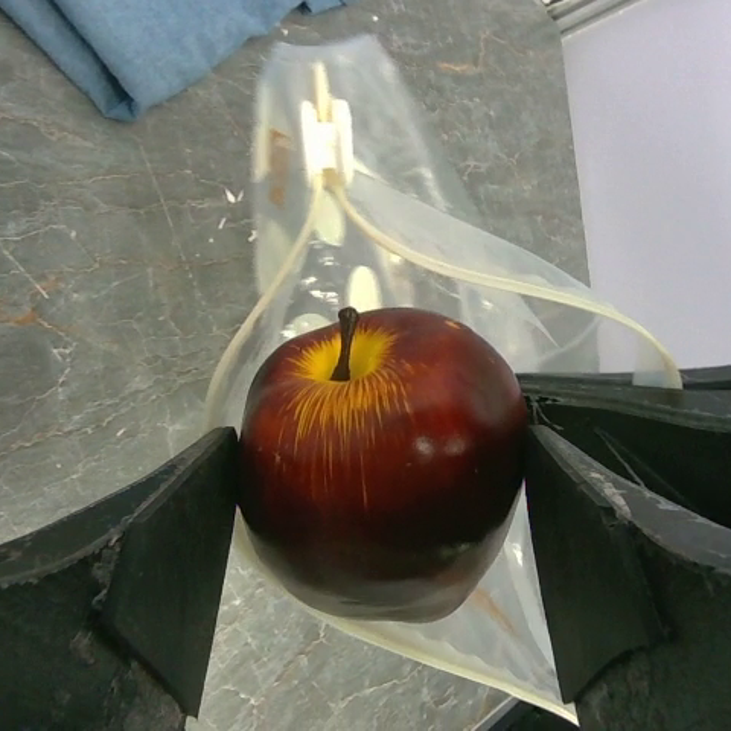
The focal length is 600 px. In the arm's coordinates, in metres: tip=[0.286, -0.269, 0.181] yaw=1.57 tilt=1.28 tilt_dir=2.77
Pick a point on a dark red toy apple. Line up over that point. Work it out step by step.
Dark red toy apple: pixel (381, 443)
Spot straight below the gripper: (380, 441)
Gap right in the image ≈ -0.025 m
Gap up in the image ≈ -0.004 m
Image right, in the arm's axes = (cos(yaw), sin(yaw)) = (cos(1.57), sin(1.57)) = (0.001, 1.000)
Image up, in the arm's axes = (-sin(yaw), cos(yaw)) = (-1.000, 0.001)
Move = gap right * image right + gap up * image up = -0.025 * (0.001, 1.000) + (-0.004) * (-1.000, 0.001) = (0.004, -0.025) m
New position = tip + move = (0.286, -0.269) + (0.004, -0.025) = (0.290, -0.294) m
Distance to move = sqrt(0.004^2 + (-0.025)^2) = 0.025 m
Lined up to begin with (within 0.02 m)? 0.025 >= 0.02, so no
